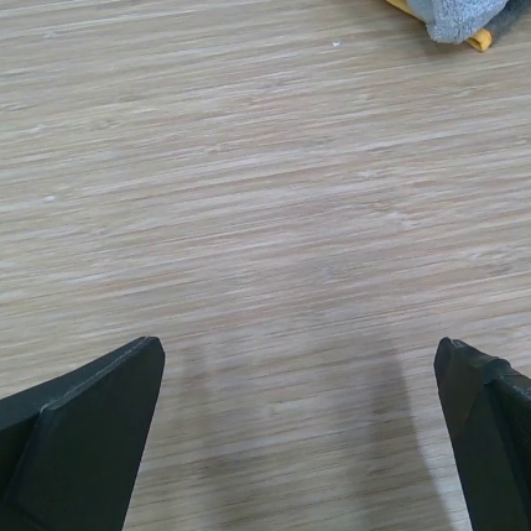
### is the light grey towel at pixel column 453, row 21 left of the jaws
no

